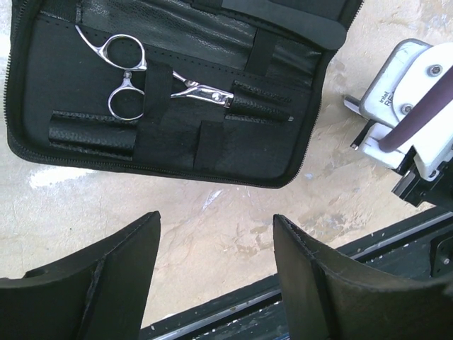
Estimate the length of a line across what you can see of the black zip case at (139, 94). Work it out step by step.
True span ≈ 22.6 cm
Endpoints: (5, 94), (320, 94)
Span in pixels = 320 - 5 = 315 px
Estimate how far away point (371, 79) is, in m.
0.26
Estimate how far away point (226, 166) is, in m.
0.23
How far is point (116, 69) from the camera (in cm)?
18.3
